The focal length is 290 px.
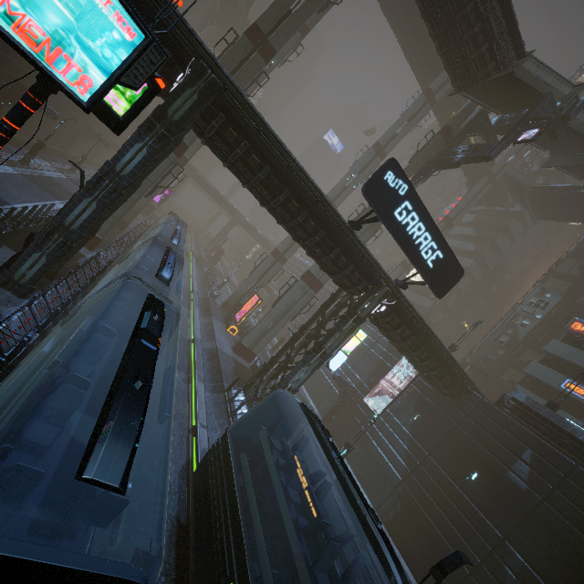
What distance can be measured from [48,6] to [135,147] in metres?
8.94

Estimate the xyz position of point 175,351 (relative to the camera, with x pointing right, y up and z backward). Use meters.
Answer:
(-8.35, -4.29, -20.97)

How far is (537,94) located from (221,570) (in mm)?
33665

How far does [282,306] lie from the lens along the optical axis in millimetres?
26578

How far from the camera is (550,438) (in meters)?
18.7

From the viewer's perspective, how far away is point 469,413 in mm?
22141

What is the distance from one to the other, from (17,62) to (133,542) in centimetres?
3452

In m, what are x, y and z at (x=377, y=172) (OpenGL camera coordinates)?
(3.57, 5.02, -12.22)

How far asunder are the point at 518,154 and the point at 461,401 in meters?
40.4

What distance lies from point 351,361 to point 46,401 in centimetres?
3155

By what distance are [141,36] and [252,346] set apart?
2490 centimetres

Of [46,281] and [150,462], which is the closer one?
[150,462]

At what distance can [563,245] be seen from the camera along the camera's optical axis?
51156mm

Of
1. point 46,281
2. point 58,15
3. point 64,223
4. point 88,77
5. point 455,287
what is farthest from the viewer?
point 455,287

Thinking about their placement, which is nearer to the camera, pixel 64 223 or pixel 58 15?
pixel 58 15

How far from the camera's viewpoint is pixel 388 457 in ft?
79.0

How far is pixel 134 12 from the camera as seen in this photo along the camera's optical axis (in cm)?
407

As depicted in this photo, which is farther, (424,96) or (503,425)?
(424,96)

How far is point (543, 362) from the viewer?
29641mm

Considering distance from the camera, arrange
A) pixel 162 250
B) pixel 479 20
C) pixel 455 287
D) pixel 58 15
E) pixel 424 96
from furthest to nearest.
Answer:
pixel 455 287
pixel 424 96
pixel 479 20
pixel 162 250
pixel 58 15

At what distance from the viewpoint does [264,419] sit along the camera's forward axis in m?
11.8

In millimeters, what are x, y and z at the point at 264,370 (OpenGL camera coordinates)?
(-1897, -5381, -19906)

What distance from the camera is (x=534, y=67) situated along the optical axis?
21031 mm
